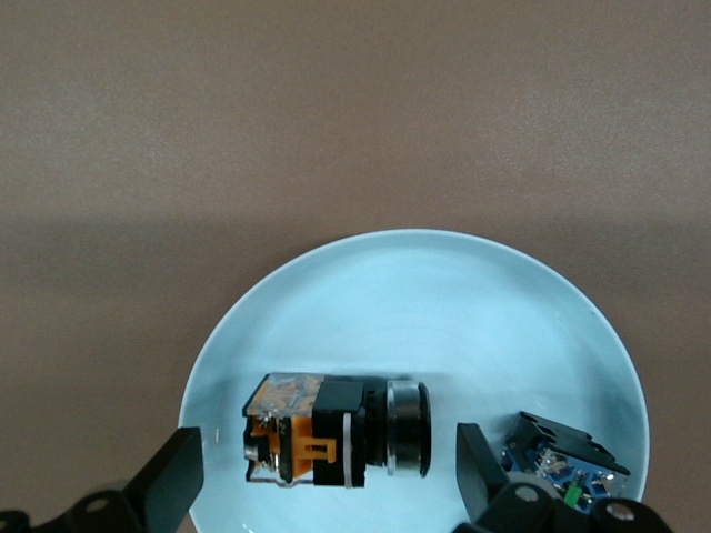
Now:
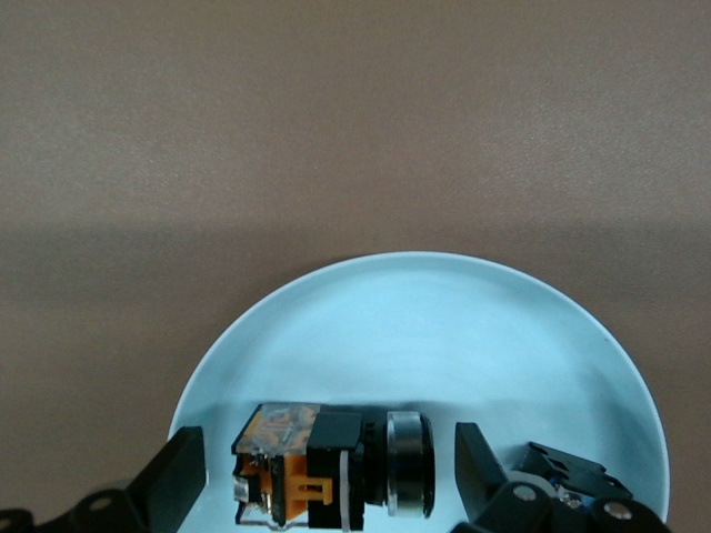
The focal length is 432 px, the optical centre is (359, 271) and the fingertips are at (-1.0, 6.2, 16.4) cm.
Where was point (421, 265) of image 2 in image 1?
[422, 243]
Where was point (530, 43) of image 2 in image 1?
[526, 33]
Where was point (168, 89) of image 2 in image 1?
[181, 73]
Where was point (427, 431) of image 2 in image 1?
[424, 398]
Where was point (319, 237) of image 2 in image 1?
[324, 216]
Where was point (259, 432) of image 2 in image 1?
[267, 397]
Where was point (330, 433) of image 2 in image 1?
[334, 399]
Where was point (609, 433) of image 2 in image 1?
[595, 403]
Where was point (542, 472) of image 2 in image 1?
[532, 437]
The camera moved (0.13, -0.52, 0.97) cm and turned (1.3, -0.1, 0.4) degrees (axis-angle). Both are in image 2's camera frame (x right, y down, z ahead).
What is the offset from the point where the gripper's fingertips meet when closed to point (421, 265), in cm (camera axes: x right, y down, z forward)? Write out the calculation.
Match in image 1: (422, 243)
Lens distortion: small
Without the rotation = (422, 243) rotated by (-1.3, 0.1, -0.4) degrees = (423, 252)
Disparity in y = 252 - 265 = -13 px
Pixels from centre = 252 - 271 = -19 px
Depth = (focal length · move down - pixels from centre · move ahead) / disparity = (432 · (-0.52) - (-19) · 0.97) / (-13) = (-224.64 - (-18.43)) / (-13) = -206.21 / (-13) = 15.9 cm
Right of the camera = (x - centre x) · depth / focal length = (421 - 359) · 15.9 / 432 = 2.3 cm
Down from the camera = (y - centre y) · depth / focal length = (265 - 271) · 15.9 / 432 = -0.2 cm
Offset = (right, down, depth) - fingertips = (2.3, -0.2, 15.9) - (-1.0, 6.2, 16.4) = (3.3, -6.4, -0.5) cm
Between the fingers? no
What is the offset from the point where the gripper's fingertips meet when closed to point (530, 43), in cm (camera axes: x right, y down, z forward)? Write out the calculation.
Match in image 1: (526, 33)
Lens distortion: small
Without the rotation = (526, 33) rotated by (-1.3, 0.1, -0.4) degrees = (523, 44)
Disparity in x = 523 - 530 = -7 px, too small to triangulate
Estimated depth ≈ 15.2 cm
Right of the camera = (x - centre x) · depth / focal length = (530 - 359) · 15.2 / 432 = 6.0 cm
Down from the camera = (y - centre y) · depth / focal length = (43 - 271) · 15.2 / 432 = -8.0 cm
Offset = (right, down, depth) - fingertips = (6.0, -8.0, 15.2) - (-1.0, 6.2, 16.4) = (7.0, -14.2, -1.2) cm
Between the fingers? no
